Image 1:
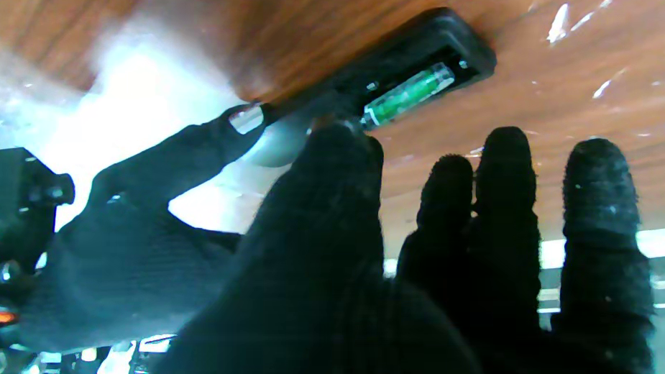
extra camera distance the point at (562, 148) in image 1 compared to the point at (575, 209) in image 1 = 4.5 inches
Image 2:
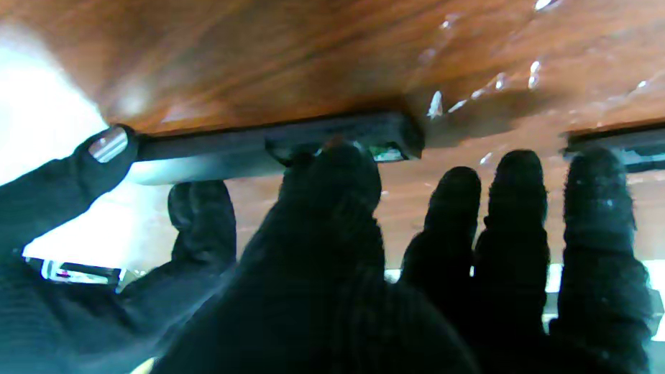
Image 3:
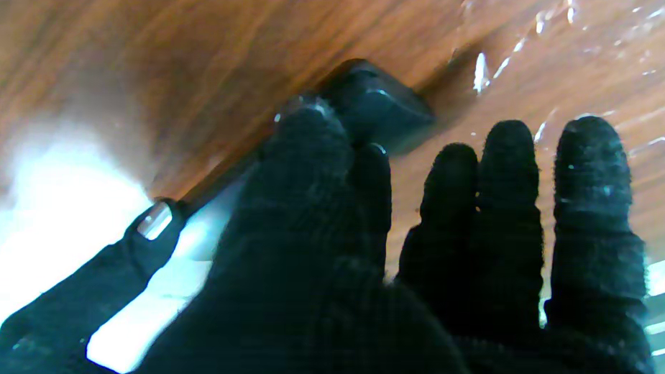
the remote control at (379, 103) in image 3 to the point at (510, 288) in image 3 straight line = 2.7 inches
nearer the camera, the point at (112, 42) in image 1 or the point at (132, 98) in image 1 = the point at (112, 42) in image 1
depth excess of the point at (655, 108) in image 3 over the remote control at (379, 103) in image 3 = 1.5 inches
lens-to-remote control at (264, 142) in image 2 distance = 6.2 inches
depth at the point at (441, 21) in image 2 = 4.0 inches
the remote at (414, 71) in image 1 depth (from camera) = 5.9 inches
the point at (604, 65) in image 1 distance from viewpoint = 5.8 inches
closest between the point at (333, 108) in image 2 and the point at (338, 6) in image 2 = the point at (338, 6) in image 2
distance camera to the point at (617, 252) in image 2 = 4.0 inches
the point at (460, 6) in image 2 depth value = 3.7 inches
